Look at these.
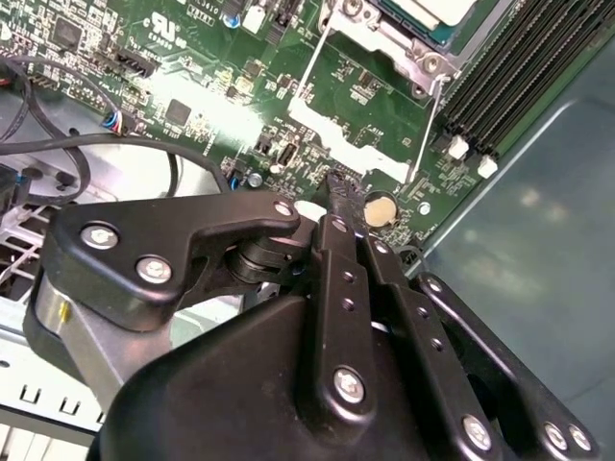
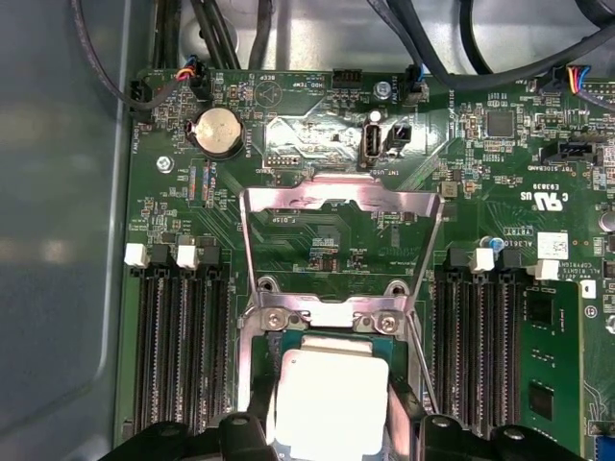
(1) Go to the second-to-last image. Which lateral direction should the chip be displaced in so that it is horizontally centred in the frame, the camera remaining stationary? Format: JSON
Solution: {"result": "right"}
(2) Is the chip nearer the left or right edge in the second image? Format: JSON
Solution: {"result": "right"}
